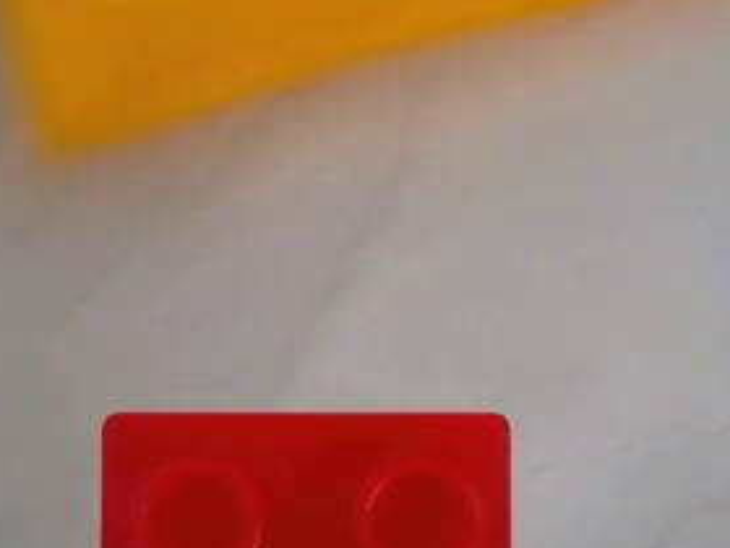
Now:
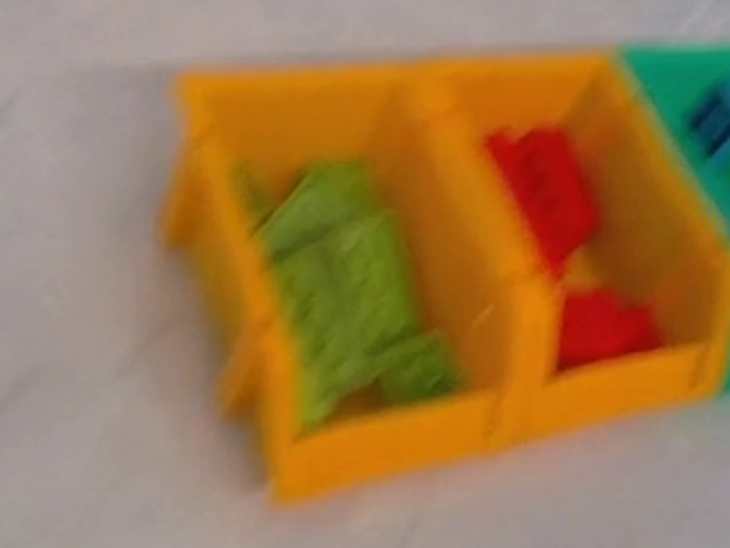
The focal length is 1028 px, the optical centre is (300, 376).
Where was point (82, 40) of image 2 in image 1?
out of view
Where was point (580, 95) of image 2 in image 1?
out of view
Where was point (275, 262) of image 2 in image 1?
out of view
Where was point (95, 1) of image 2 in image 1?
out of view
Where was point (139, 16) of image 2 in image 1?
out of view
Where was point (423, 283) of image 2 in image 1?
out of view
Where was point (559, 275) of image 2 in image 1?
out of view
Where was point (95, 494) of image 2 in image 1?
out of view
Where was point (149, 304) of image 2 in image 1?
out of view
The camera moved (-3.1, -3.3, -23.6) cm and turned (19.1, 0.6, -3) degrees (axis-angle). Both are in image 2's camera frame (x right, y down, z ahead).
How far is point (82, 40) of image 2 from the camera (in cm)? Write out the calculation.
In image 1: out of view, so can't triangulate
Depth by eye ≈ 52.9 cm
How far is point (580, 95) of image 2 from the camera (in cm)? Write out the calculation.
In image 1: out of view, so can't triangulate
Depth by eye ≈ 53.5 cm
